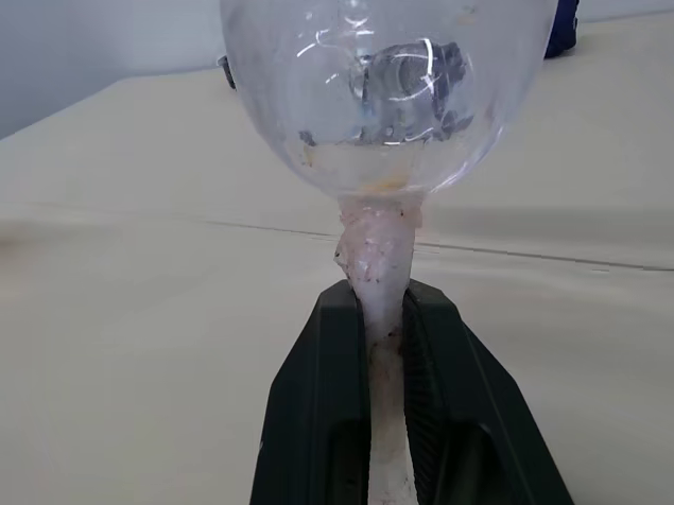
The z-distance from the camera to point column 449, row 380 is 6 centimeters.
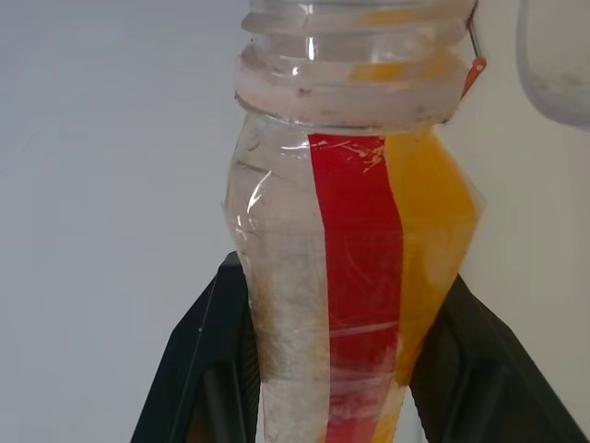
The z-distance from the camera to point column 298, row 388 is 8 centimeters.
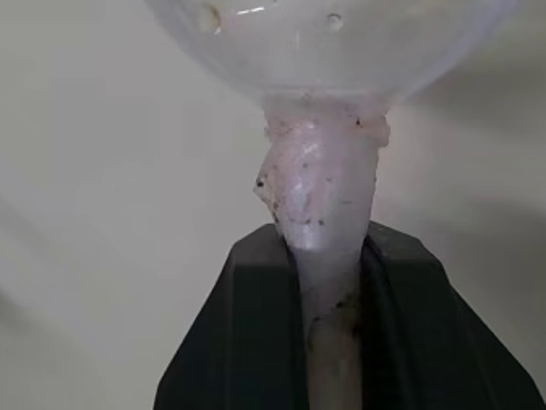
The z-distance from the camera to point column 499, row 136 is 12 centimeters.
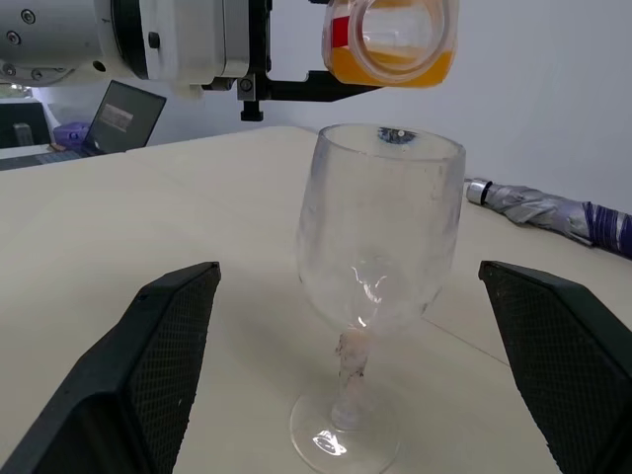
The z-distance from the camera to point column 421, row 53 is 14 centimeters.
